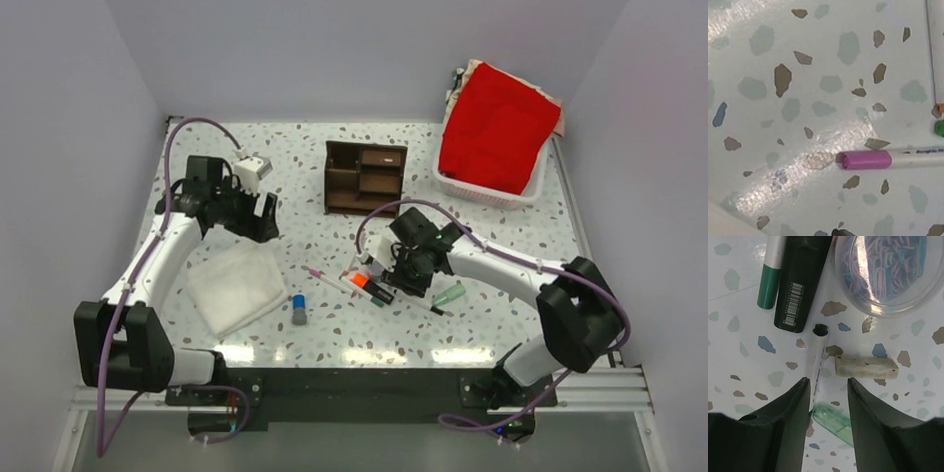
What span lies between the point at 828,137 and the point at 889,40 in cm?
7.7

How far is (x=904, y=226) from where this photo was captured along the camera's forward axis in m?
0.32

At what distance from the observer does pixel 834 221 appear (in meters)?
0.30

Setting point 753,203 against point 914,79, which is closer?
point 753,203

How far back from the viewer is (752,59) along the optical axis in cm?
27.6

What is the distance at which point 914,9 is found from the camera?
1.041 feet

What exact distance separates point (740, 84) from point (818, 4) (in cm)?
7.2

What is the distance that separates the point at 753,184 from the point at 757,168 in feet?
0.04

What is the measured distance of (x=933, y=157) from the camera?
12.52 inches

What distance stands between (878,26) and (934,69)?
0.165 ft

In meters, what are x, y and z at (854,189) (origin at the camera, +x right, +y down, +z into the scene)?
(0.019, 0.049, 0.304)

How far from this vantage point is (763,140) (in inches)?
11.00

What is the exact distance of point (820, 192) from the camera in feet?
0.97

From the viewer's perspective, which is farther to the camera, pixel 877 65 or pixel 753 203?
pixel 877 65

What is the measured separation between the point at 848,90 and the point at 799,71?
3.6 cm

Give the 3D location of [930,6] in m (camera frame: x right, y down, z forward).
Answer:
(0.068, -0.074, 0.320)

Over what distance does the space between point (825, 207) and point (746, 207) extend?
0.06 m

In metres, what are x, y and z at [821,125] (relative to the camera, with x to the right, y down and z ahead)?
(-0.003, 0.005, 0.294)

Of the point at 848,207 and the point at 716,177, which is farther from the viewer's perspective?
the point at 848,207

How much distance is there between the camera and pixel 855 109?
303 millimetres

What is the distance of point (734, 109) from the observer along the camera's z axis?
272 mm
